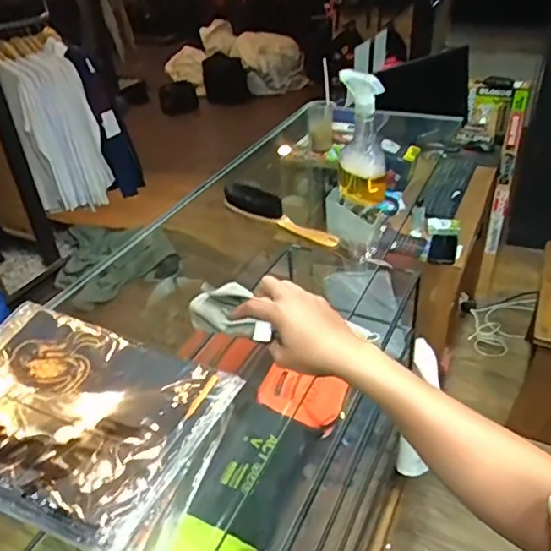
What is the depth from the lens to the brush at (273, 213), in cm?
86.9
